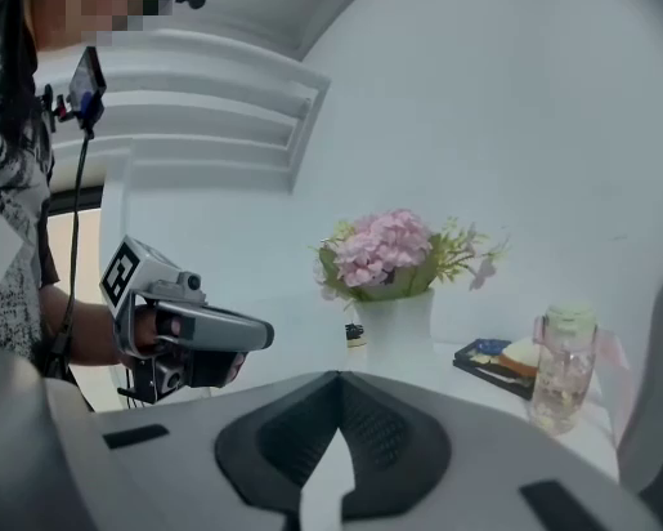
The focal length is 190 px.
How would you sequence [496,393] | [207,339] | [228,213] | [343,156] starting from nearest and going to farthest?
[207,339] < [496,393] < [343,156] < [228,213]

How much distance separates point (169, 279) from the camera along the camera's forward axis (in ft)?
0.579

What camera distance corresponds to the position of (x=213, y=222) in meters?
0.922

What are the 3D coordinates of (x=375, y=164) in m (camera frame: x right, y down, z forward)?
(0.160, -0.379, 0.677)

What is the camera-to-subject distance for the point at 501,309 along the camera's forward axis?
39.5 cm

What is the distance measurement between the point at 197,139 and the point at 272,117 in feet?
1.514

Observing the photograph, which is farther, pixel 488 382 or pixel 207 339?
pixel 488 382

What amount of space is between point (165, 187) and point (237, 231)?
44.8cm

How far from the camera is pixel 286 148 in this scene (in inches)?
48.51

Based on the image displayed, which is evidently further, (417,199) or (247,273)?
(247,273)

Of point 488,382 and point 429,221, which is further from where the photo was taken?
point 429,221

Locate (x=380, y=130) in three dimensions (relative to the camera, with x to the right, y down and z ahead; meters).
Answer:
(0.176, -0.501, 0.635)

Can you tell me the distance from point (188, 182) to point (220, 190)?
0.178 metres

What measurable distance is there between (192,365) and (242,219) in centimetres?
99.5

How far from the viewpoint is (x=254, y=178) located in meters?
1.090

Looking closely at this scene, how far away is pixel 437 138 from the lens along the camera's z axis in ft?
1.584

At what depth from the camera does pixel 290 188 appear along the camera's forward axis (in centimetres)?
122.3

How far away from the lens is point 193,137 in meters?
0.889

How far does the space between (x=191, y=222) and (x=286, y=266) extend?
56.4 cm

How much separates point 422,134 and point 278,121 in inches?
38.41

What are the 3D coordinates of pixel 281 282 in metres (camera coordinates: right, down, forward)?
(-0.288, 0.098, 1.094)

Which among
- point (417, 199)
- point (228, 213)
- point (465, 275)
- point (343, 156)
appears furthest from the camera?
point (228, 213)

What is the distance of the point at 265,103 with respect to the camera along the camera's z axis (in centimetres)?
88.5
